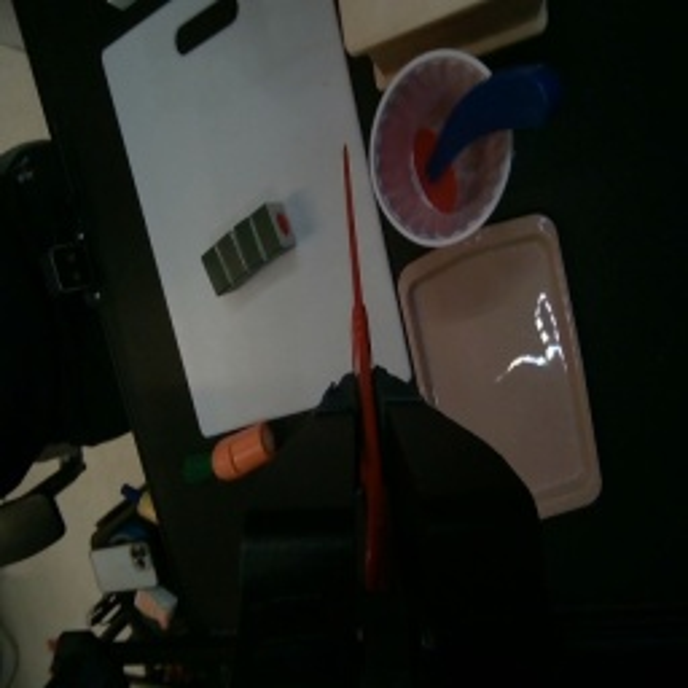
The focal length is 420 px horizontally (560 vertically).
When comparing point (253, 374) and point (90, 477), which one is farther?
point (90, 477)

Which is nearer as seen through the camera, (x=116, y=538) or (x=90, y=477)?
(x=116, y=538)

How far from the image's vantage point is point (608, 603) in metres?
0.428

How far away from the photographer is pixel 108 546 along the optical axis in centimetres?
65.2

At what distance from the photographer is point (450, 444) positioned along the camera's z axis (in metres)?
0.090

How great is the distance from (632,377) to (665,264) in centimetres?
8.0

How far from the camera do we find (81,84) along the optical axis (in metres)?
0.507

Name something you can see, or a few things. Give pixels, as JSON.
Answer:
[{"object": "blade", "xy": [356, 283]}]

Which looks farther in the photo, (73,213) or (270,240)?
(73,213)

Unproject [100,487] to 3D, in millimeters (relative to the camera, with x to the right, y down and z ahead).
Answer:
(-910, 396, 1540)

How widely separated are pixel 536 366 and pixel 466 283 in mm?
91

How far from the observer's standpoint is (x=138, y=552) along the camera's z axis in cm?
63.1

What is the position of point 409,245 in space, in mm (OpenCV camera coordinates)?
(64, -75, 428)

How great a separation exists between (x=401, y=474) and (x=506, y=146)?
0.262 m

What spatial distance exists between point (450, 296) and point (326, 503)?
368mm

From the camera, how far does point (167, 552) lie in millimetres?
599

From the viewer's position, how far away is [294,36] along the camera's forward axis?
1.391 ft

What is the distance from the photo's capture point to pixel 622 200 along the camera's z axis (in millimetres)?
367
